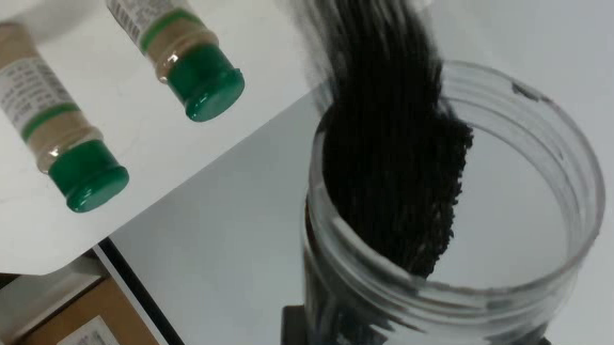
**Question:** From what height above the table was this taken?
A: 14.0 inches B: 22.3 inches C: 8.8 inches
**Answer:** C

